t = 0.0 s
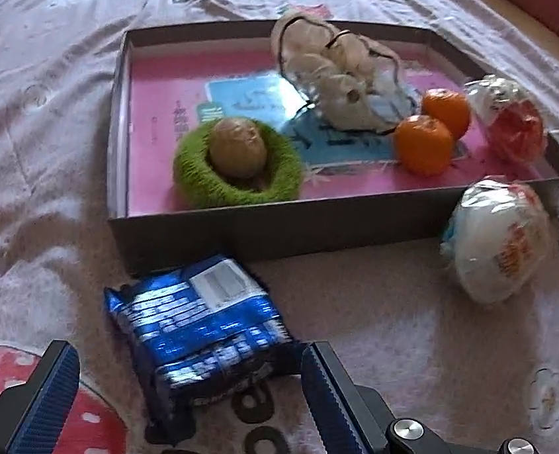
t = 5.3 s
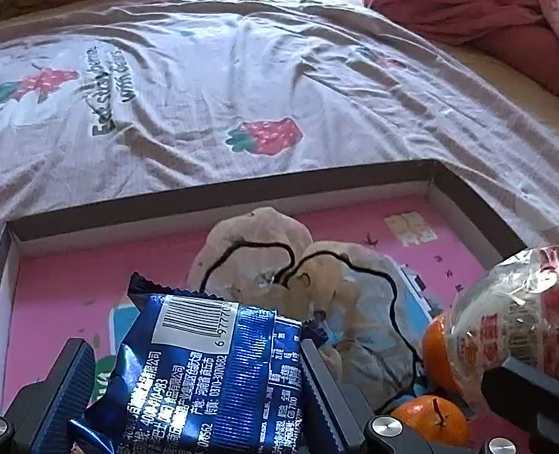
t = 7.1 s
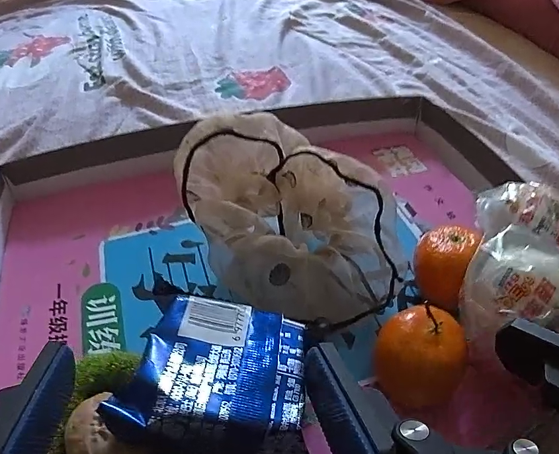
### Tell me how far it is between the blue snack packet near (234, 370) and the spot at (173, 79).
roughly 11.7 inches

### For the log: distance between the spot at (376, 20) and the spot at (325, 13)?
roughly 2.7 inches

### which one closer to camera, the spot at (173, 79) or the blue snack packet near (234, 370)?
the blue snack packet near (234, 370)

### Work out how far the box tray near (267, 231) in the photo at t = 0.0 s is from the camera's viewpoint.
roughly 7.1 inches

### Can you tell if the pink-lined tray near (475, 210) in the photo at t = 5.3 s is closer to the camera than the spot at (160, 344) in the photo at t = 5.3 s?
no

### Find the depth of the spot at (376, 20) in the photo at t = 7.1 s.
roughly 19.3 inches

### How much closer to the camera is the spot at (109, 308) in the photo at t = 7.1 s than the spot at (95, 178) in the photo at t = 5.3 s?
4.4 inches

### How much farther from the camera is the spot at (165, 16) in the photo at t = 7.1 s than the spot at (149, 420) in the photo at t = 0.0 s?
13.1 inches

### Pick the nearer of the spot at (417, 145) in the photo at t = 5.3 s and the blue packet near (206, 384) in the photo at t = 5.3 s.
the blue packet near (206, 384) in the photo at t = 5.3 s

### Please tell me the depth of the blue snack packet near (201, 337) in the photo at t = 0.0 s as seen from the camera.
roughly 5.3 inches

